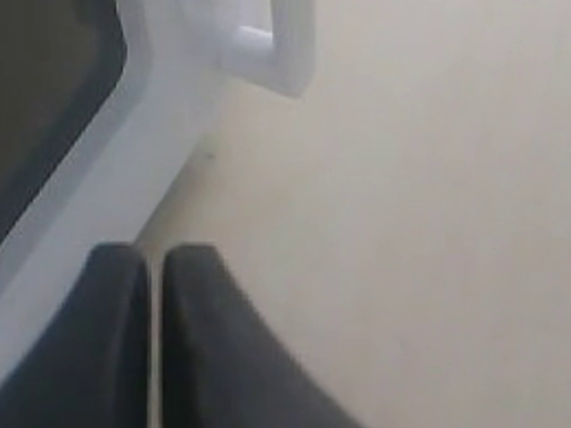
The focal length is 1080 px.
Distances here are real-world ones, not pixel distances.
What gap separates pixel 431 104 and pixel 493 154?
0.107 ft

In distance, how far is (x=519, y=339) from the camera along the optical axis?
383 mm

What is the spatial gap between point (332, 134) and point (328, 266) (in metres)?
0.060

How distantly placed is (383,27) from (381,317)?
0.136 m

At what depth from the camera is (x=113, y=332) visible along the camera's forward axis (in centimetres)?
9.4

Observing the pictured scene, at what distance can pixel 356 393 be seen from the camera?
0.376 metres

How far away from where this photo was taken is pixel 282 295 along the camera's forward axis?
0.397 meters

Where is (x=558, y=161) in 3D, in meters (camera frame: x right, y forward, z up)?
(0.101, 0.421, 0.021)

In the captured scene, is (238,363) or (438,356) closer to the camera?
(238,363)

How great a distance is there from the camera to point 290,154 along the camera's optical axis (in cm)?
43.1

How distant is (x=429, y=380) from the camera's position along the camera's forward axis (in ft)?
1.238

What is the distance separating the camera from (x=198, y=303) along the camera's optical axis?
0.101 metres

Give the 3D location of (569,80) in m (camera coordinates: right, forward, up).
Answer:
(0.112, 0.441, 0.054)

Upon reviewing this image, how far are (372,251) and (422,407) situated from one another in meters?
0.060

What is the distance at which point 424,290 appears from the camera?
395 mm

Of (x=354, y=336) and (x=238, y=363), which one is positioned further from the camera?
(x=354, y=336)

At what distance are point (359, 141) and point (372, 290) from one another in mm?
66

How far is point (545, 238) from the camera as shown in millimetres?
403

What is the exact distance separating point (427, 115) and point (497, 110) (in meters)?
0.027

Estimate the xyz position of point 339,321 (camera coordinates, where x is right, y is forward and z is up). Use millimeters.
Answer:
(18, 391, -37)
